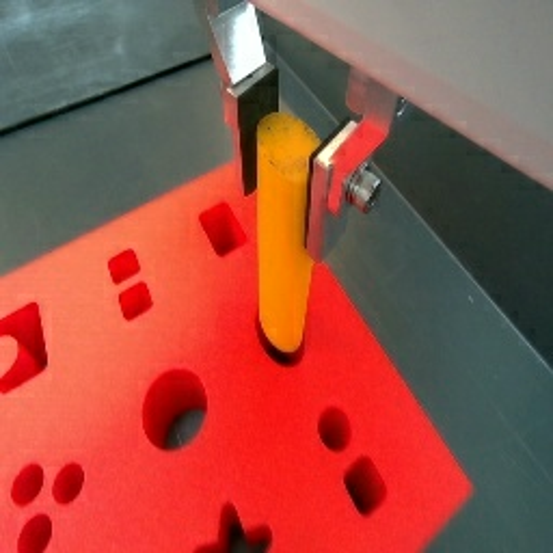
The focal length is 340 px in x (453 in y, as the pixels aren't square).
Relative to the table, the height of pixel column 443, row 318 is 0.0 cm.
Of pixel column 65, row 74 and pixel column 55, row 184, pixel column 65, row 74 is higher.
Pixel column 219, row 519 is 5.1 cm above the table.
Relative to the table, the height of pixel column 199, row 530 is 5.2 cm.
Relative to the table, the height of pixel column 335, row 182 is 15.7 cm.
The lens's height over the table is 23.4 cm.
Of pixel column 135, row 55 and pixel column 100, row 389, pixel column 135, row 55 is lower.
